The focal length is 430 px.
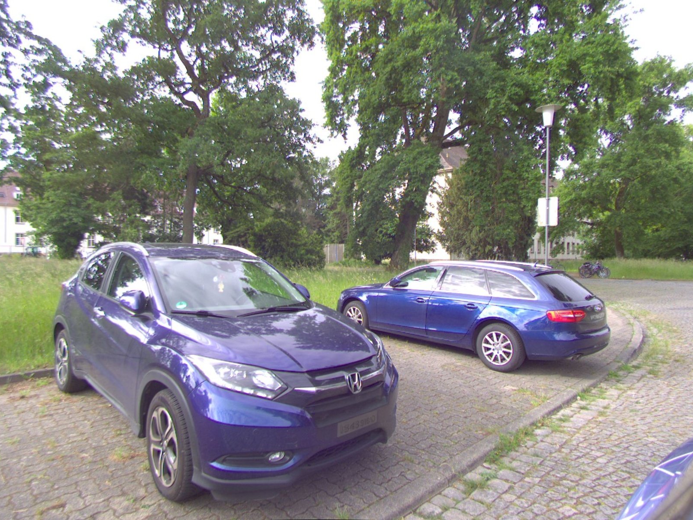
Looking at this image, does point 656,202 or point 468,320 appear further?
point 656,202

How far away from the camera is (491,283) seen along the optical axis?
7.45 meters

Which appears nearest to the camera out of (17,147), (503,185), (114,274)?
(114,274)

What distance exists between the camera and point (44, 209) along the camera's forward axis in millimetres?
38713

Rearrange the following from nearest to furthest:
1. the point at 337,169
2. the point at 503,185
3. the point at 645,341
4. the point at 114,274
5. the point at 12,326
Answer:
1. the point at 114,274
2. the point at 12,326
3. the point at 645,341
4. the point at 503,185
5. the point at 337,169

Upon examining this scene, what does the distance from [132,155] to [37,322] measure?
16357 millimetres

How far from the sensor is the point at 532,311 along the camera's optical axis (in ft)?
18.8

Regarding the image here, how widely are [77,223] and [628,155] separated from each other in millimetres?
54186

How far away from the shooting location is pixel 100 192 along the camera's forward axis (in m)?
45.2

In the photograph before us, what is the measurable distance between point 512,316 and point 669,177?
164 feet

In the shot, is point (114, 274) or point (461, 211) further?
point (461, 211)

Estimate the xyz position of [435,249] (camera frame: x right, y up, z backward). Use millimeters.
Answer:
(9891, 1124, -48953)

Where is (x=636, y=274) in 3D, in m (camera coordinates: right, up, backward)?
(19.86, -0.98, -30.68)

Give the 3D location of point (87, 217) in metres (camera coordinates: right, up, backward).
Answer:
(-25.06, 3.94, -40.31)

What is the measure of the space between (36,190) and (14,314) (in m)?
45.7

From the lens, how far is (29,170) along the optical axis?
41.7 metres

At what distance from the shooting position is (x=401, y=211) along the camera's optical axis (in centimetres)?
2252

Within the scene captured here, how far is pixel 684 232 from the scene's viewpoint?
5955 cm

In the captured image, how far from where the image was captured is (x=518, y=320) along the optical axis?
19.1ft

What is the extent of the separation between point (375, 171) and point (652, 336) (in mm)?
16600

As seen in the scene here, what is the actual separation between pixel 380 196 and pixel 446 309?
16405 mm

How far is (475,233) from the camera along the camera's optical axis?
40596 millimetres

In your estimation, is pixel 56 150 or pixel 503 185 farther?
pixel 56 150
